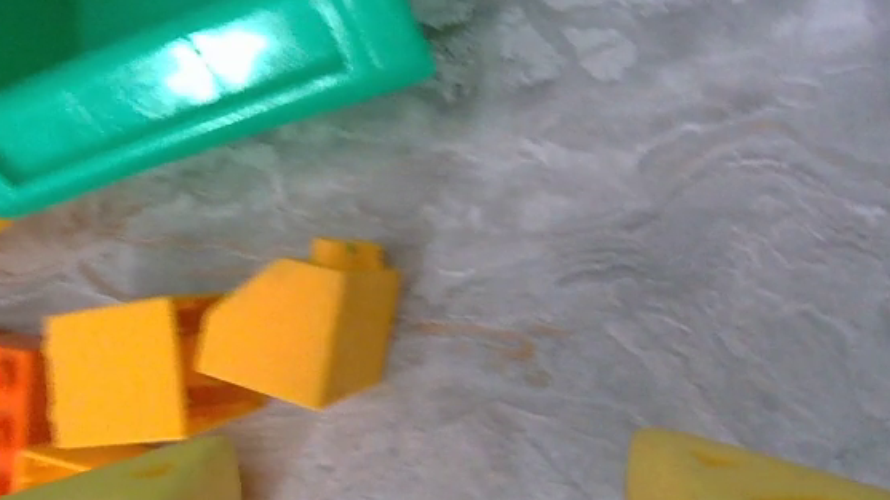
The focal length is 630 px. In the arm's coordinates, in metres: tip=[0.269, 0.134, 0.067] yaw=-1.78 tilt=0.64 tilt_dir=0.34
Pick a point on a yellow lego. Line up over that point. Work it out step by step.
Yellow lego: at (301, 328)
Spot straight below the gripper: (516, 400)
Error right in the image ≈ -0.036 m
Error up in the image ≈ 0.019 m
Image right, in the arm's axes = (cos(yaw), sin(yaw)) = (cos(-1.78), sin(-1.78)) = (-0.208, -0.978)
Image up, in the arm's axes = (-sin(yaw), cos(yaw)) = (0.978, -0.208)
Move = error right × image right + error up × image up = -0.036 × (-0.208, -0.978) + 0.019 × (0.978, -0.208) = (0.026, 0.031) m
New position = tip + move = (0.269, 0.134) + (0.026, 0.031) = (0.295, 0.165) m
Distance to move = √(0.026² + 0.031²) = 0.040 m
Lined up already (within 0.02 m)? 0.040 ≥ 0.02, so no
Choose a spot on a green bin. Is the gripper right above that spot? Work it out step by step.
Green bin: at (184, 67)
Spot straight below the gripper: (516, 400)
Error right in the image ≈ -0.056 m
Error up in the image ≈ 0.072 m
Image right, in the arm's axes = (cos(yaw), sin(yaw)) = (cos(-1.78), sin(-1.78)) = (-0.208, -0.978)
Image up, in the arm's axes = (-sin(yaw), cos(yaw)) = (0.978, -0.208)
Move = error right × image right + error up × image up = -0.056 × (-0.208, -0.978) + 0.072 × (0.978, -0.208) = (0.082, 0.040) m
New position = tip + move = (0.269, 0.134) + (0.082, 0.040) = (0.351, 0.174) m
Distance to move = √(0.082² + 0.040²) = 0.091 m
Lined up (within 0.02 m)? 0.091 ≥ 0.02, so no
